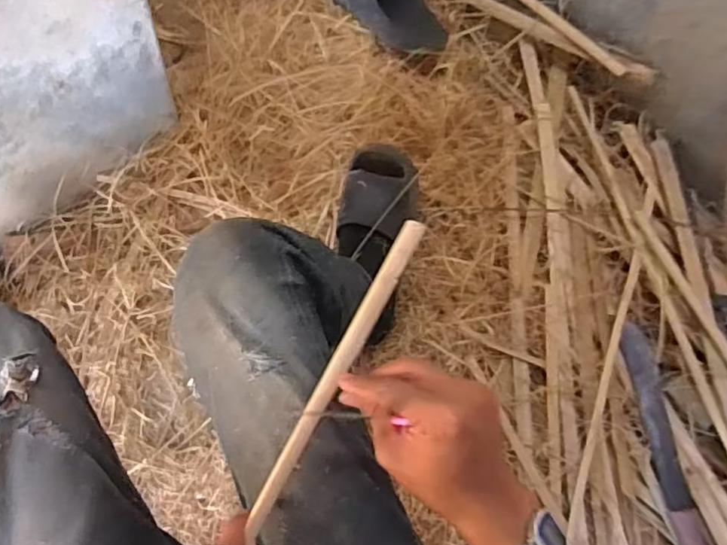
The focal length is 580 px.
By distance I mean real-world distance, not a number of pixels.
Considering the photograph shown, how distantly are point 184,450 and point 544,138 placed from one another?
77.7cm

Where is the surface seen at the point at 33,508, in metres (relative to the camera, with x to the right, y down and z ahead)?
(-0.271, 0.194, 0.416)

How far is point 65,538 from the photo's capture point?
0.42 meters

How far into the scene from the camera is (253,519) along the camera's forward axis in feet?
1.30

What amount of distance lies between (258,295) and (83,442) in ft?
0.71

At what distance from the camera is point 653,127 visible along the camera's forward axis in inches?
42.22

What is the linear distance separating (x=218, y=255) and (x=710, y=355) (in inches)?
31.27

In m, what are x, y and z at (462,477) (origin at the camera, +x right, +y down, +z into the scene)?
(0.060, 0.133, 0.375)

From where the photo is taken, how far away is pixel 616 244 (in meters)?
1.01

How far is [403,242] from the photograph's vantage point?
458mm

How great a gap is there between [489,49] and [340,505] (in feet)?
3.07

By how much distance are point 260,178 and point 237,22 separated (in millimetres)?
250

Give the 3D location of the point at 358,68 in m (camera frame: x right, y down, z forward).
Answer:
(-0.021, -0.344, 1.064)

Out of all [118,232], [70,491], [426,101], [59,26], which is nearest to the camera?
[70,491]

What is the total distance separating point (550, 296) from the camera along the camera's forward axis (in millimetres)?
948

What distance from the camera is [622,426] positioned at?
0.91 m

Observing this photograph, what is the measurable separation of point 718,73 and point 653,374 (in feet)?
1.45

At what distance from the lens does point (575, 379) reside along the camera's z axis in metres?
0.92

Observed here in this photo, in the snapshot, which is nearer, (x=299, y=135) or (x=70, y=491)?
(x=70, y=491)

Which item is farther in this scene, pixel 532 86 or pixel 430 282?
pixel 532 86

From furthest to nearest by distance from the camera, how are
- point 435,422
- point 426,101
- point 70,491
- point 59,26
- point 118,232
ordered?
point 426,101 → point 118,232 → point 59,26 → point 70,491 → point 435,422

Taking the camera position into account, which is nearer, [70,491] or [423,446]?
[423,446]

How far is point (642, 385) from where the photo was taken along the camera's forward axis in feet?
3.09
